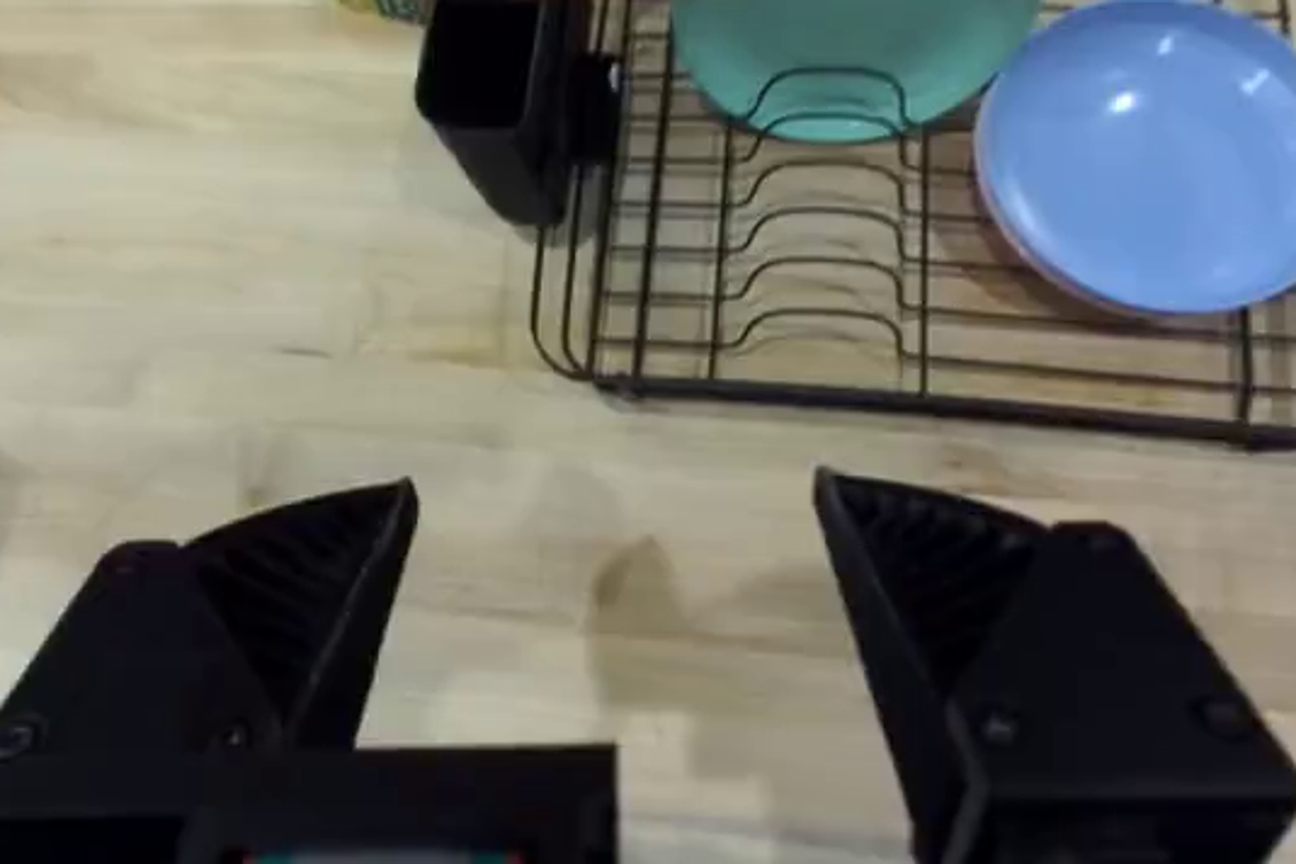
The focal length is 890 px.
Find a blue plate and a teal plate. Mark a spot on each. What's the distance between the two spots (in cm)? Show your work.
Blue plate: at (1163, 149), depth ≈ 46.7 cm
Teal plate: at (848, 49), depth ≈ 47.0 cm
Gap across the image ≈ 17.4 cm
Depth gap = 47.0 - 46.7 = 0.3 cm
Distance = √(gap across the image² + depth gap²) = √(17.4² + 0.3²) = 17.4 cm
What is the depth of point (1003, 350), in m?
0.480
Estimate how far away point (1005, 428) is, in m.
0.469
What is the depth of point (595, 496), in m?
0.479
